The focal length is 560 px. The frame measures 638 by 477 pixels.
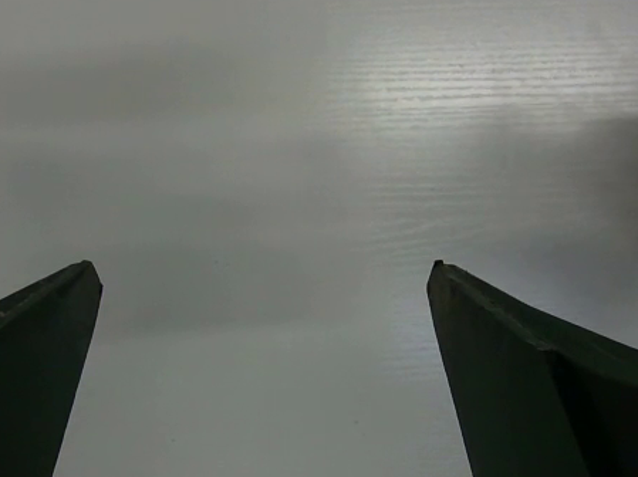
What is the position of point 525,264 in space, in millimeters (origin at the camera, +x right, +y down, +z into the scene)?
(105, 13, 292)

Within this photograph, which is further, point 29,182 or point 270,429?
point 270,429

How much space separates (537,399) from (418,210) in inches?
7.73

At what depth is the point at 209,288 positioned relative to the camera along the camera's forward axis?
0.937 ft

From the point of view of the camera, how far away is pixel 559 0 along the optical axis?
0.26 m

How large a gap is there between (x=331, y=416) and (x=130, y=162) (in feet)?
0.56

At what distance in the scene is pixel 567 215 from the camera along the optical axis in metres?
0.29

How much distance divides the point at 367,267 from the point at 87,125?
15.6 cm

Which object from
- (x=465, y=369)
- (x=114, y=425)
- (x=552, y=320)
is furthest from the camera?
(x=114, y=425)

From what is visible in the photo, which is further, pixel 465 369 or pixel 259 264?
pixel 259 264

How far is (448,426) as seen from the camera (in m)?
0.31

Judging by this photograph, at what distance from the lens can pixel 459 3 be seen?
0.26m

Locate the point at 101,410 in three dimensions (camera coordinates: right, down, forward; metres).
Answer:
(-0.118, 0.094, 0.299)

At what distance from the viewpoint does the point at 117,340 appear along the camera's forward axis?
0.950 ft

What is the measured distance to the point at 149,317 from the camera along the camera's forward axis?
28.8 cm

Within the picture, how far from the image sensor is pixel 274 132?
26.8cm

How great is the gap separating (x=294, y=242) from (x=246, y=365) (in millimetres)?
72

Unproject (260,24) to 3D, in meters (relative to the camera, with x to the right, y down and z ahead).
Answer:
(-0.028, -0.101, 0.256)

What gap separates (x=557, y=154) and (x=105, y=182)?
0.735ft

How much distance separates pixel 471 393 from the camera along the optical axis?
12.2cm

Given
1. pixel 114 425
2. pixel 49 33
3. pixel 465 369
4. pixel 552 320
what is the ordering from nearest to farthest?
pixel 552 320 < pixel 465 369 < pixel 49 33 < pixel 114 425

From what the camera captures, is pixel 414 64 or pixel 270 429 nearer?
pixel 414 64

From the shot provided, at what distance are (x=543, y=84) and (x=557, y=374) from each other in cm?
22.2
